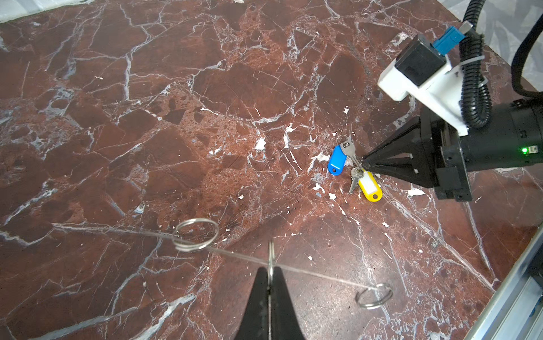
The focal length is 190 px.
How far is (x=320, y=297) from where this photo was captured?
0.748ft

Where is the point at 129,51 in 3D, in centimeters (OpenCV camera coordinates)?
(-22.5, -17.5, 30.3)

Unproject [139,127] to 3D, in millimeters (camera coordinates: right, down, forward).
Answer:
(-184, -55, 267)

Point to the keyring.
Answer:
(271, 253)

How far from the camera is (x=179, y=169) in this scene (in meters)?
0.255

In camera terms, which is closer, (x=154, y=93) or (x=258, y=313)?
(x=258, y=313)

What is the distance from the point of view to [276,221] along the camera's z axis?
24.9 centimetres

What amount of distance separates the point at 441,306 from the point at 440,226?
9.6 cm

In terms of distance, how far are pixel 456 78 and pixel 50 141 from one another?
0.455m

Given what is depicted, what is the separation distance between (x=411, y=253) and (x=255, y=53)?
37.5 centimetres

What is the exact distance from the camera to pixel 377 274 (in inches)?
9.61

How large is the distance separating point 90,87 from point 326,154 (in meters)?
0.358

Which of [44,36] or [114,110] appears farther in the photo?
[44,36]

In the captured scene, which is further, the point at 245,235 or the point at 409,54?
the point at 245,235

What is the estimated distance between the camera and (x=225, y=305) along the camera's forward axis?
215 mm

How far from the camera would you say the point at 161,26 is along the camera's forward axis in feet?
1.072

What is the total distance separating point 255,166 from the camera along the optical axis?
270 millimetres

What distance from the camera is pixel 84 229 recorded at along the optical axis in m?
0.221
